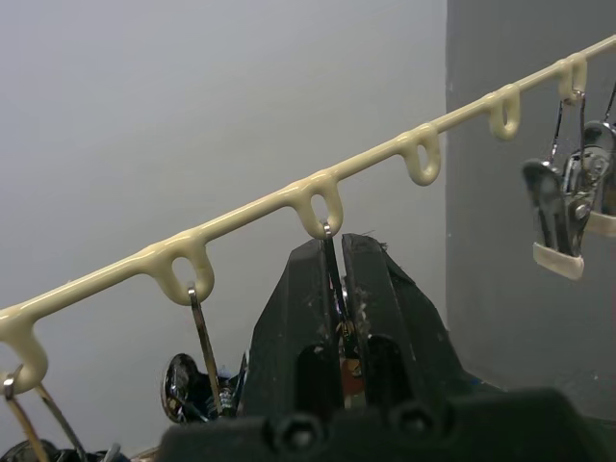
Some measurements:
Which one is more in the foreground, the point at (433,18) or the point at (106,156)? point at (106,156)
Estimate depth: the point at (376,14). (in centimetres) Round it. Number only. 69
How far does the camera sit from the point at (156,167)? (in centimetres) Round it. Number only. 66
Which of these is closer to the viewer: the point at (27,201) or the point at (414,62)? point at (27,201)
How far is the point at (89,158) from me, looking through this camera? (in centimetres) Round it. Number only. 62
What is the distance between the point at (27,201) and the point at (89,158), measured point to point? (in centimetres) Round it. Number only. 12
